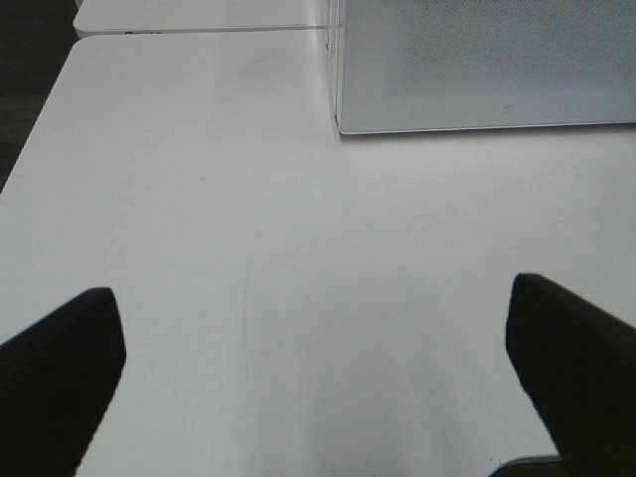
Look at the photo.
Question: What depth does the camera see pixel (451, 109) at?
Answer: Around 49.6 centimeters.

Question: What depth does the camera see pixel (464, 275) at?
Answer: Around 41.1 centimeters.

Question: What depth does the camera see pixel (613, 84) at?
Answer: Around 48.5 centimeters.

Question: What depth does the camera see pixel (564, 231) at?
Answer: Around 43.9 centimeters.

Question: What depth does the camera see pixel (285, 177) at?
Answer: Around 49.2 centimeters.

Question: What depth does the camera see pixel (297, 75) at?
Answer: Around 61.0 centimeters.

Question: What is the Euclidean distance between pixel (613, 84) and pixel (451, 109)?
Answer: roughly 15.7 centimeters

